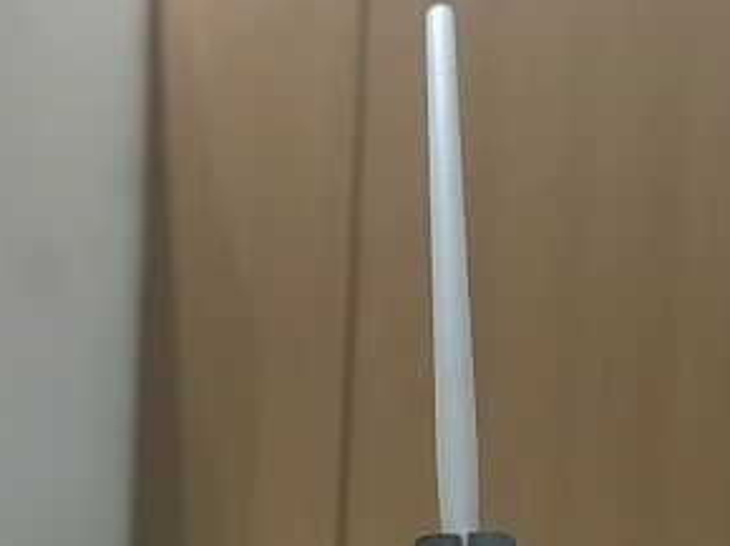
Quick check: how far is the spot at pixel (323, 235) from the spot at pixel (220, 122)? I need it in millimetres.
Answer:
186
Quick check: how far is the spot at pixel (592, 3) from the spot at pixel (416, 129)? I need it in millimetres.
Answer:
149
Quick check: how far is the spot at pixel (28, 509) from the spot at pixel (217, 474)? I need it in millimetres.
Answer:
194
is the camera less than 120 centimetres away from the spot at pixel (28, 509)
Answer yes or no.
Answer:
yes
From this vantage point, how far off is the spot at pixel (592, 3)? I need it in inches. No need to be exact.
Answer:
21
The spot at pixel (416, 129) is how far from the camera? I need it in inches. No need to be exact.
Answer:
25
